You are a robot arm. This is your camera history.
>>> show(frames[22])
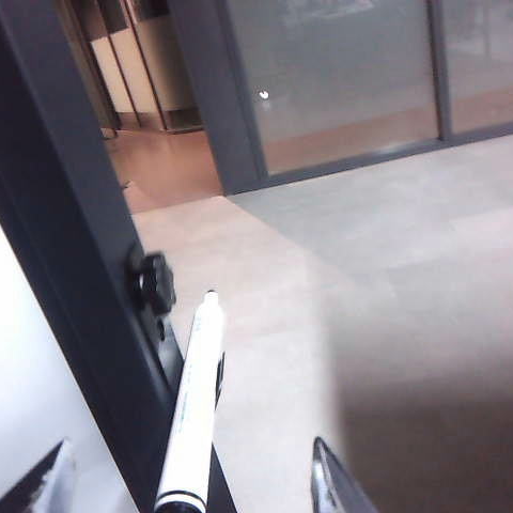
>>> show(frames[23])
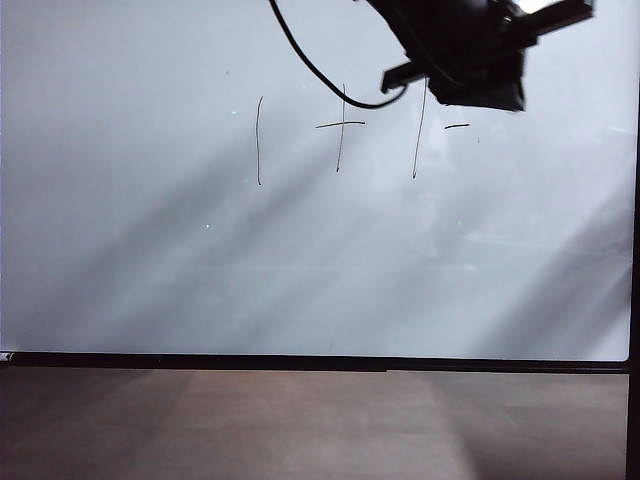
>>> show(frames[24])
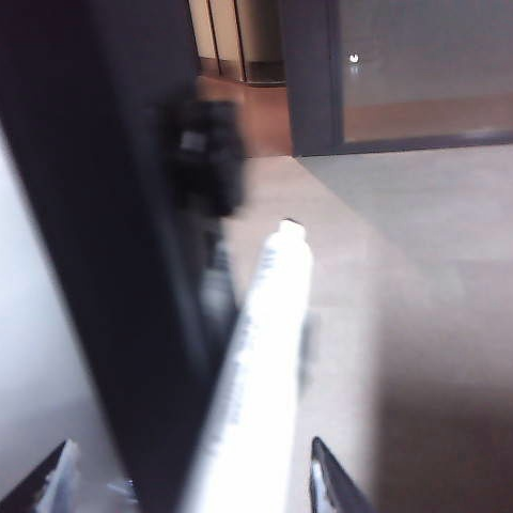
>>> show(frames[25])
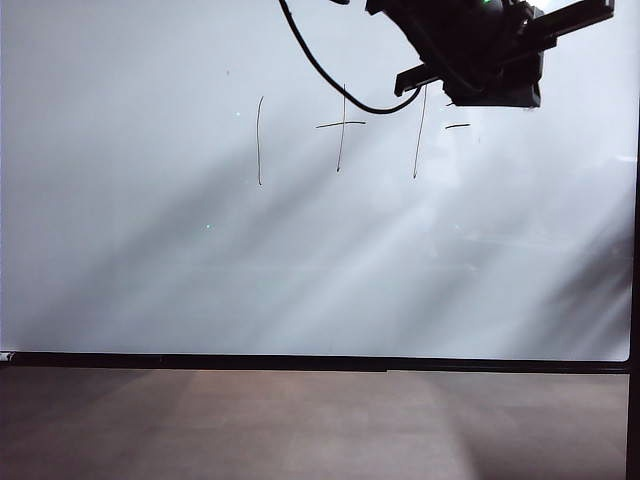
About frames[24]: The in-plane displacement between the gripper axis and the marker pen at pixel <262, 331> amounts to 0.5 inches right and 0.2 inches up.
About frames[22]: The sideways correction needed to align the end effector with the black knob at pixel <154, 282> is 1.0 inches left.
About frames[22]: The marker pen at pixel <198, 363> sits 4.3 inches from the gripper's fingertips.
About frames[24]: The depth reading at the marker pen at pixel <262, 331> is 4.6 inches.
